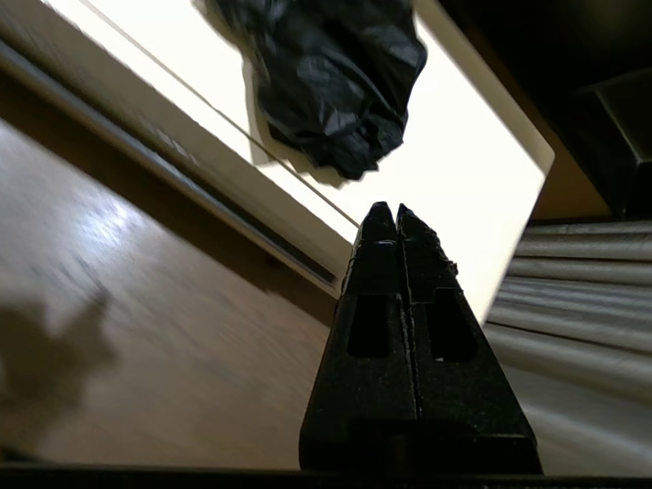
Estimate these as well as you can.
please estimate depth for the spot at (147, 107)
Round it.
41 cm
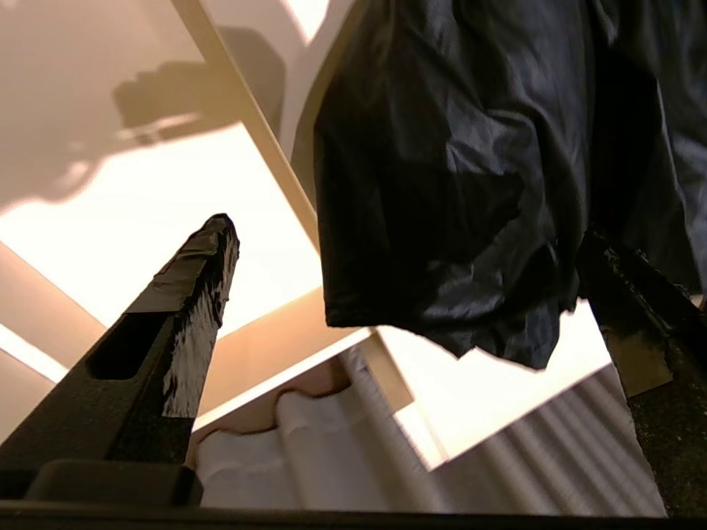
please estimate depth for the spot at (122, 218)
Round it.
32 cm
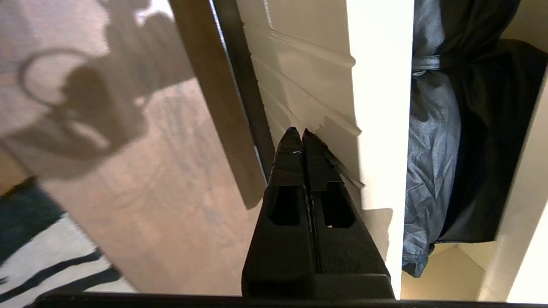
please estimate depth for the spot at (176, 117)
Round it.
48 cm
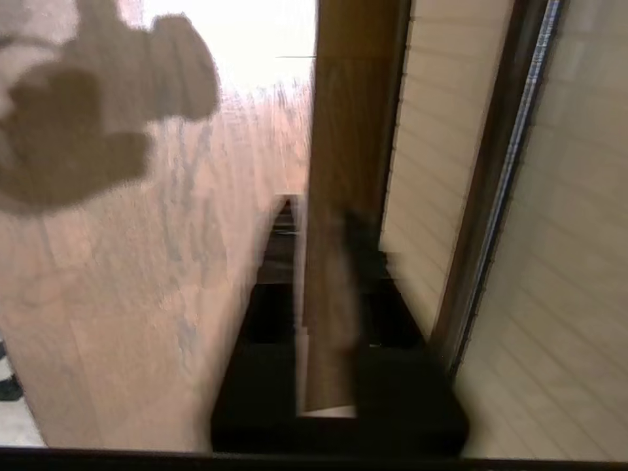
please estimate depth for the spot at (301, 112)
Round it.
47 cm
